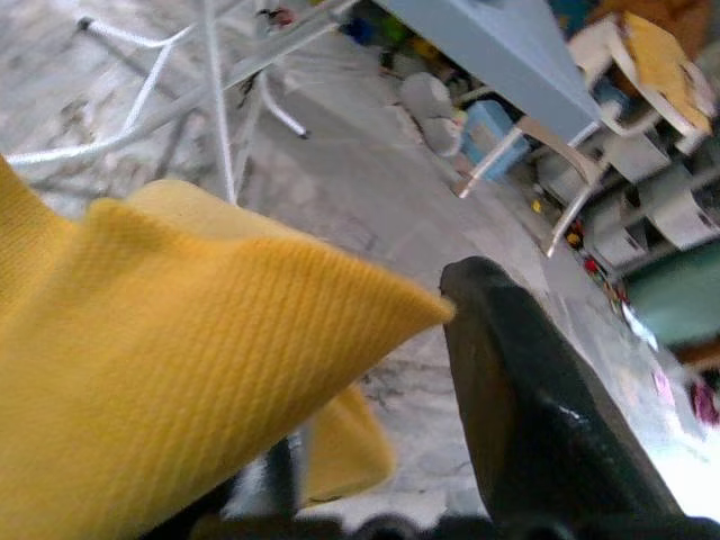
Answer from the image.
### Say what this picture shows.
It shows a tilted close-up of yellow fabric by a dark gripper, with a cluttered room and a grey floor behind.

### How far does the camera sit from the spot at pixel (54, 74)?
93.5 cm

### From this vantage point, how far off is the spot at pixel (38, 143)?
85.5 cm

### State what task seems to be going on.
The gripper seems to be handling a piece of yellow fabric.

### the depth at the spot at pixel (28, 23)?
95.6 cm

### Give me the depth of the point at (170, 384).
6.9 cm

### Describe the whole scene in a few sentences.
A yellow ribbed cloth fills the lower left of the view, next to a dark gripper finger. Behind it is a grey, marbled floor with white metal legs or tubing, a grey-blue table and a light-coloured chair with a yellow item on it. Storage bins and small colourful objects are scattered along the far side, and the view is tilted.

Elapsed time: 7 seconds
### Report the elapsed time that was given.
The elapsed time is 7 seconds.

